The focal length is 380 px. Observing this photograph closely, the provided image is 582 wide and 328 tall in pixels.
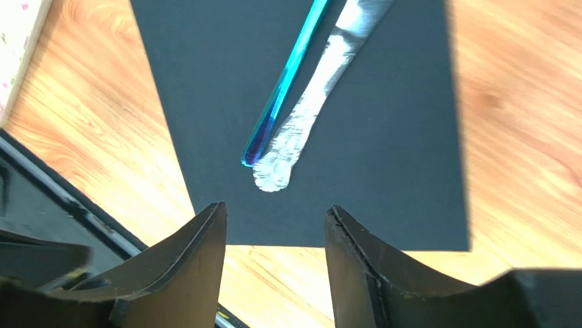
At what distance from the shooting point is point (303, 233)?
0.270m

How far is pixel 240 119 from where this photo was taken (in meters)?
0.257

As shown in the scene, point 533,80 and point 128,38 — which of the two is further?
point 128,38

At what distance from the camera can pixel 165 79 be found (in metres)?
0.271

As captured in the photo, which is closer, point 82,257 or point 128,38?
point 82,257

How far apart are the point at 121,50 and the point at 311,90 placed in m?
0.155

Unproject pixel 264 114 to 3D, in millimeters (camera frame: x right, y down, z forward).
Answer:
(-18, -32, 246)

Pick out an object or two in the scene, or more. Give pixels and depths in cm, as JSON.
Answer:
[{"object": "silver knife", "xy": [327, 73], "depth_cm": 22.1}, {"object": "black paper napkin", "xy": [379, 152], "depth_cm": 22.6}]

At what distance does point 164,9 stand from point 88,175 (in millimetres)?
186

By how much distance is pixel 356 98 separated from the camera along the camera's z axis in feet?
0.724

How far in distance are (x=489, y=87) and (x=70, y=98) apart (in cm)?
32.1

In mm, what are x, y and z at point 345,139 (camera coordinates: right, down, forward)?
(33, -15, 232)

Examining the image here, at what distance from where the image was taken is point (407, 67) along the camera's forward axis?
8.02 inches

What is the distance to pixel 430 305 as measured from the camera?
0.046 meters

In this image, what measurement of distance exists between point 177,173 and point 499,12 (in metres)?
0.238

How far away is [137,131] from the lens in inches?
11.87

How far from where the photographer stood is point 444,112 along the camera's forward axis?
20.5 centimetres

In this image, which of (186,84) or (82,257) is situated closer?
(82,257)
